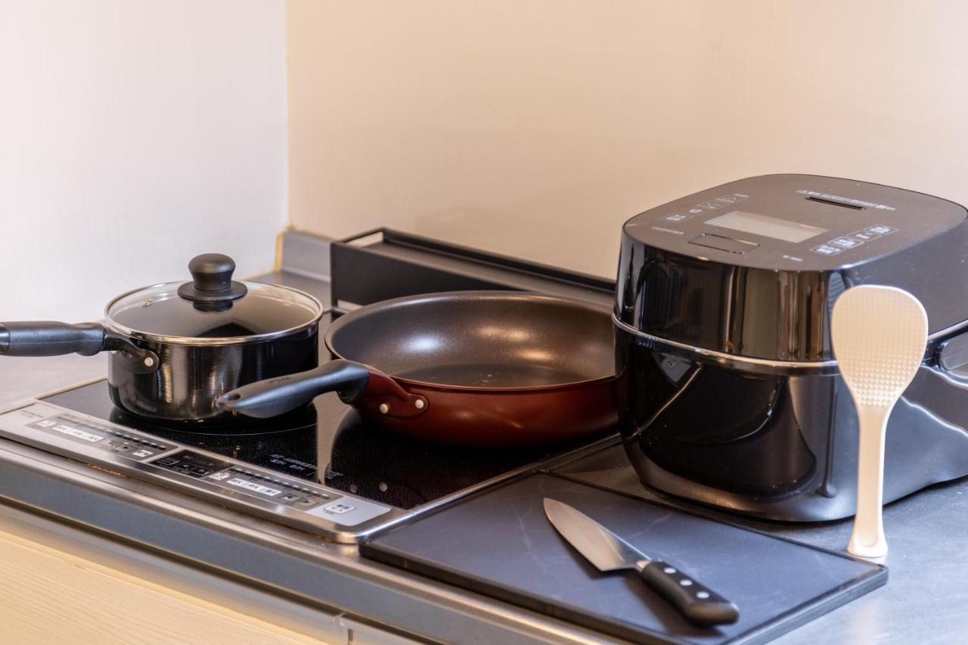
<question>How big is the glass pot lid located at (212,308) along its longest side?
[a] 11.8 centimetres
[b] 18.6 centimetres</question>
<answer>[b]</answer>
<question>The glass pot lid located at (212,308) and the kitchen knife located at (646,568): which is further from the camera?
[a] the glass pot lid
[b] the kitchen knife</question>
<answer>[a]</answer>
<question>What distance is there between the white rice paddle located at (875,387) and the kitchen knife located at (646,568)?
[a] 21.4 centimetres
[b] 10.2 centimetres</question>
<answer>[a]</answer>
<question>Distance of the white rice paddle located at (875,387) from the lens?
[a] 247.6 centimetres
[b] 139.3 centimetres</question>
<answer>[b]</answer>
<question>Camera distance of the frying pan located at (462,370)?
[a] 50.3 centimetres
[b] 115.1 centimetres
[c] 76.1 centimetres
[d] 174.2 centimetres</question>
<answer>[d]</answer>
